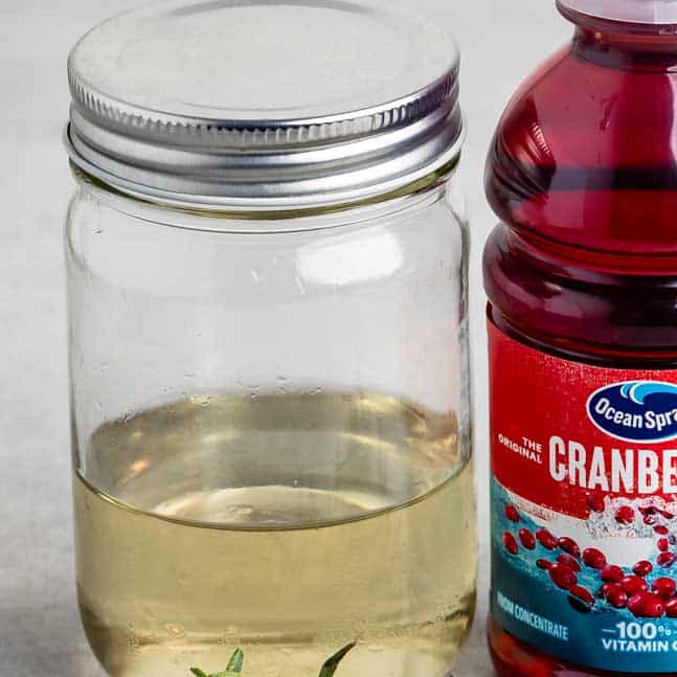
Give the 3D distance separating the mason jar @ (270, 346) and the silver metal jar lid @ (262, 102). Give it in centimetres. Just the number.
6
